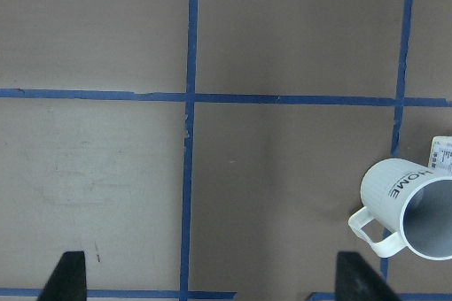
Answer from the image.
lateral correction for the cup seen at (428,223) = right
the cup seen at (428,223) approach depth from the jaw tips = 28.1 centimeters
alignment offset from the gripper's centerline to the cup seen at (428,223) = 26.1 centimeters right and 9.3 centimeters down
